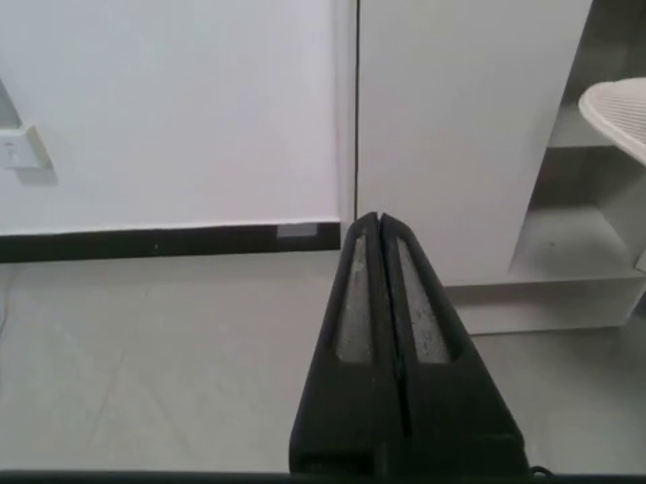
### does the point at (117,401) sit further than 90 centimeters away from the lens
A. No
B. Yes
A

